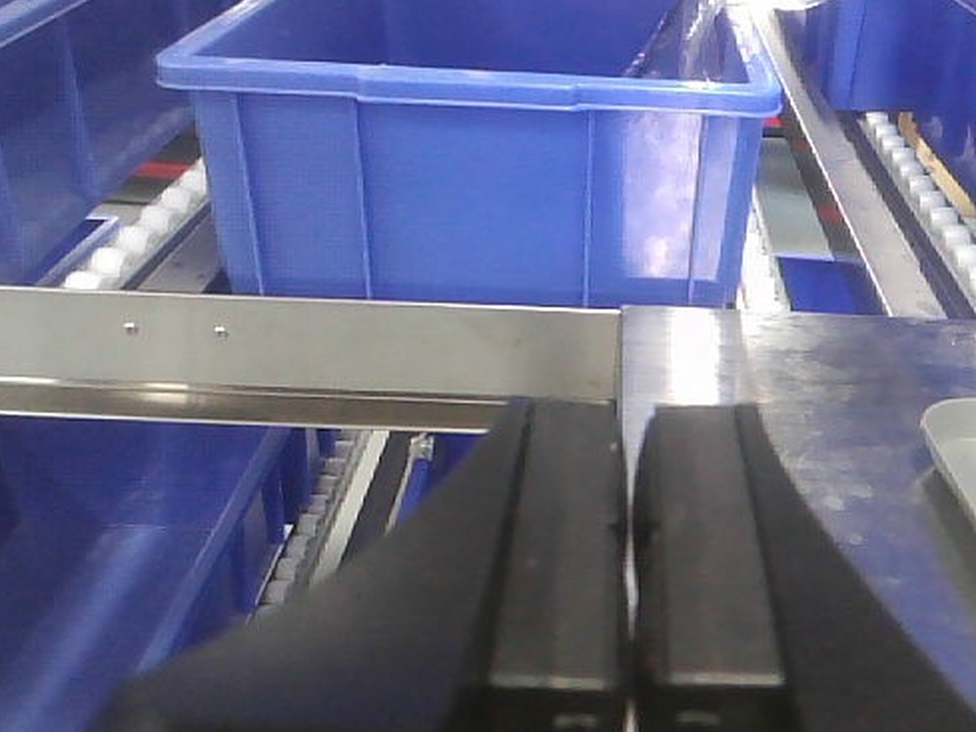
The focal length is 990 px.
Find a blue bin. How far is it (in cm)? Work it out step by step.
Position in the image: (426, 130)
Edges: (196, 105), (761, 127)
Span in the image = √((761 − 196)² + (127 − 105)²) = 565 px
Actual span ≈ 32.0 cm
Depth = focal length × actual span / span in the image = 990 × 32.0 / 565 = 56.1 cm
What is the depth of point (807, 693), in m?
0.069
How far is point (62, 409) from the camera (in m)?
0.640
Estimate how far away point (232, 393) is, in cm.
64.6
